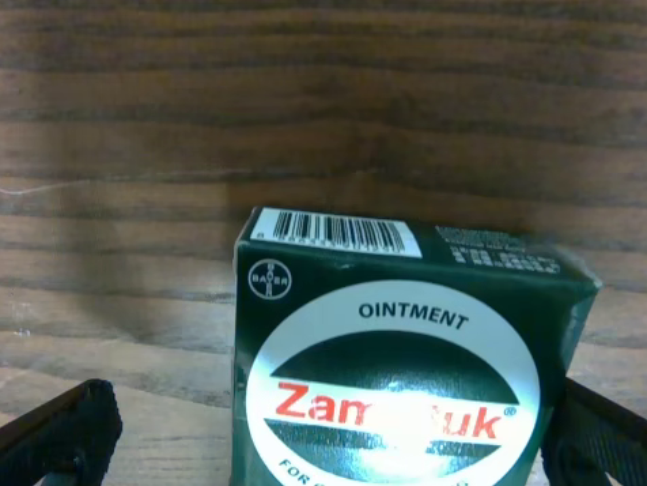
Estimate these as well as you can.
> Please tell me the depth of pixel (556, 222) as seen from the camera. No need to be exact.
About 10 centimetres.
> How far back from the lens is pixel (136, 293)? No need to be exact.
About 11 centimetres.
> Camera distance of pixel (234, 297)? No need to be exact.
About 11 centimetres.
